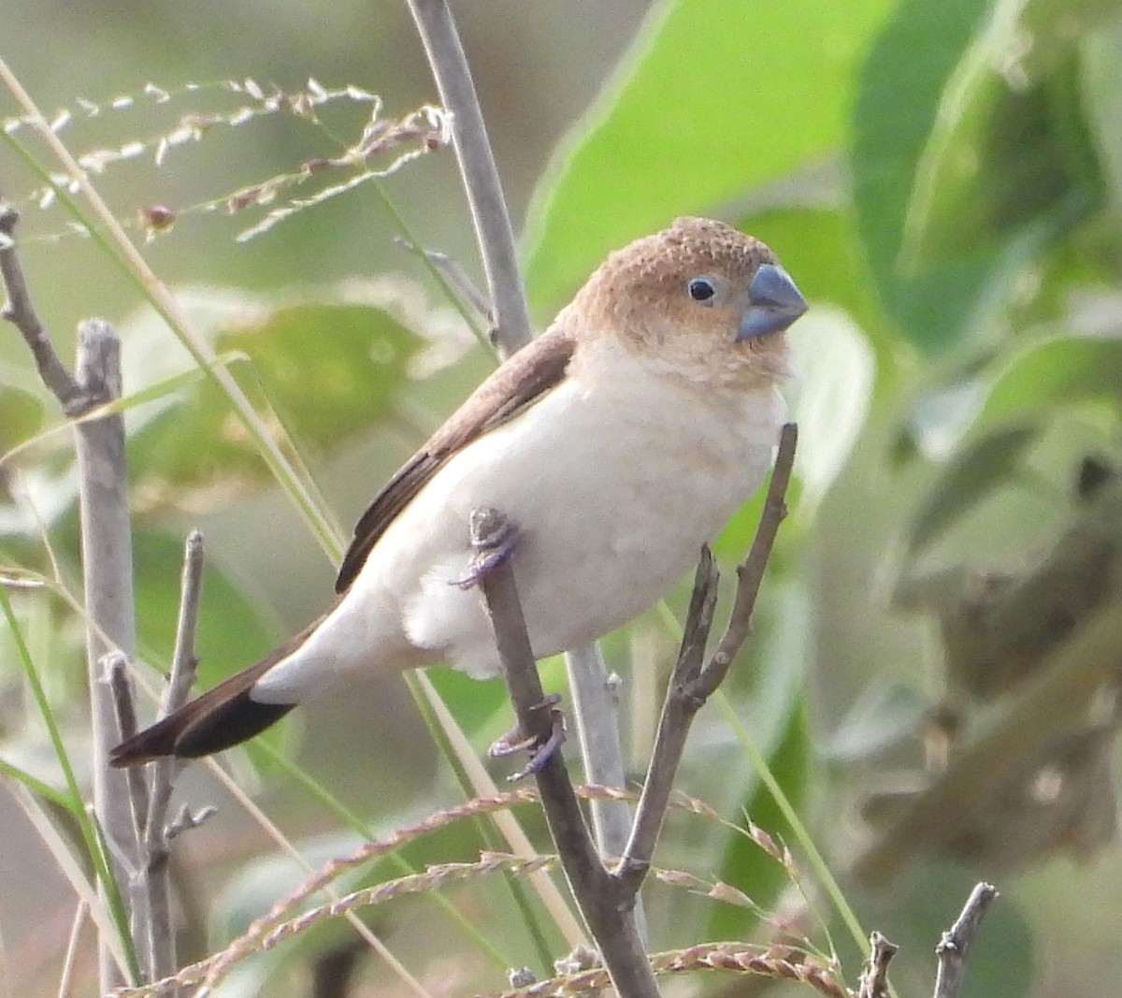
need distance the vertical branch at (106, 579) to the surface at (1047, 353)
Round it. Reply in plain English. Straight-line distance, the vertical branch at (106, 579) to the surface at (1047, 353): 17 cm.
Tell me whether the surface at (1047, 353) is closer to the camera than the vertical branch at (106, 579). no
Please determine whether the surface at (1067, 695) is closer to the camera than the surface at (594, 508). no
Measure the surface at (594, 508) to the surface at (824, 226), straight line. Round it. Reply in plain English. Measured point to point, the surface at (594, 508) and the surface at (824, 226) are 15 cm apart.
